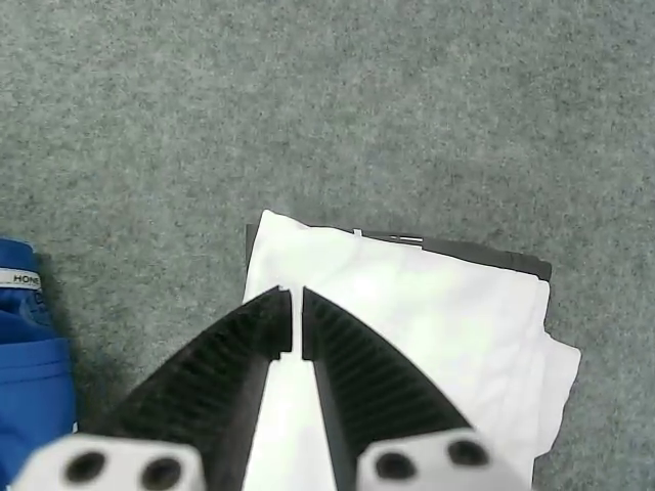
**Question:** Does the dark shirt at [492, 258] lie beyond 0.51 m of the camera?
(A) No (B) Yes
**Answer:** (A)

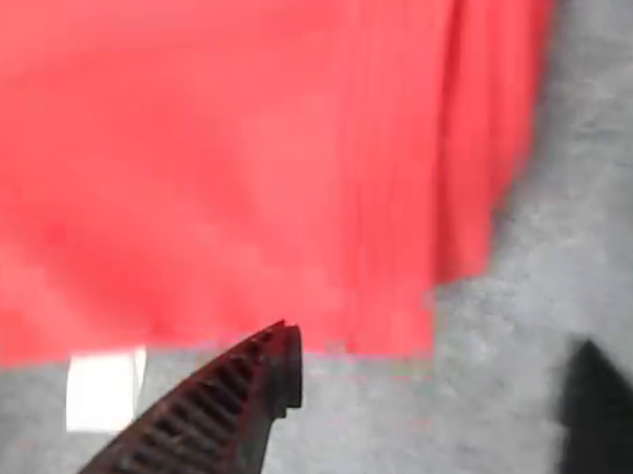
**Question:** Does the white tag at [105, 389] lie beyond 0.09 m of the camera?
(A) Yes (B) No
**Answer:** (A)

